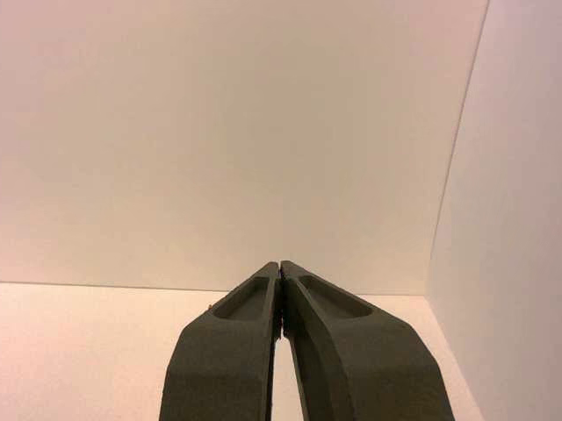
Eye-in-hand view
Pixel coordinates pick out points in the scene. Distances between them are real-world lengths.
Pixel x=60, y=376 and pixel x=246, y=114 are 18.5 inches apart.
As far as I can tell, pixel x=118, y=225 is 25.2 inches from the camera.
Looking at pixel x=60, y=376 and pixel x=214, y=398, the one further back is pixel x=60, y=376.
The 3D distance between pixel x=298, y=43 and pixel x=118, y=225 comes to 16.6 inches.
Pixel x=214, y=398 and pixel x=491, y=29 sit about 23.7 inches from each other.
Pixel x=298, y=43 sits 20.5 inches from the camera.
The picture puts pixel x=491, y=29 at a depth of 20.2 inches.
